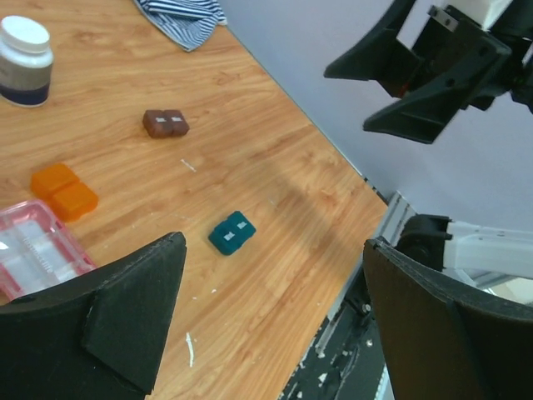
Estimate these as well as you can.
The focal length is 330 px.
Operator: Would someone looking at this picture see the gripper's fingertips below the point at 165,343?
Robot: No
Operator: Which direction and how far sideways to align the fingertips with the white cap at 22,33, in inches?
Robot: Left: 10.0 in
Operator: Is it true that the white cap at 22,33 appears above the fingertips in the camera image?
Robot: Yes
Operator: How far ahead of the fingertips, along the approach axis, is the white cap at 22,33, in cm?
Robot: Approximately 24.9 cm
